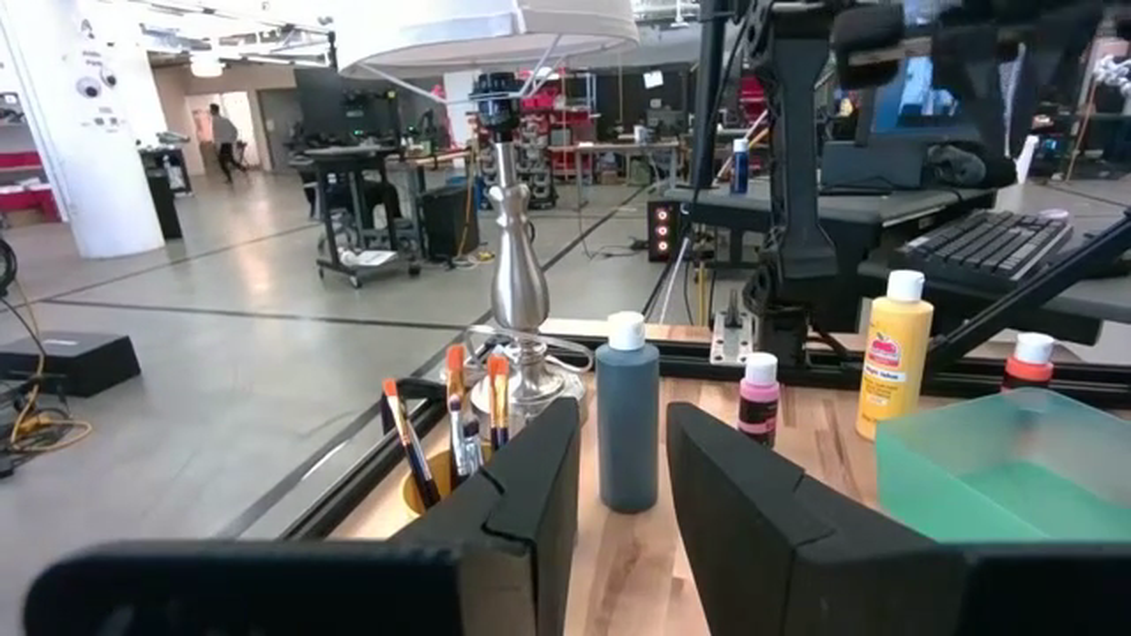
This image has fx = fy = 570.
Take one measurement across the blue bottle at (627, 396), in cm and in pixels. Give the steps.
Actual size ≈ 16.7 cm
Edges: (627, 311), (627, 513)
Size in the image = 513 - 311 = 202 px
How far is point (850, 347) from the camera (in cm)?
73.8
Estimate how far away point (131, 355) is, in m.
2.88
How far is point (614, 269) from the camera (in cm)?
410.6
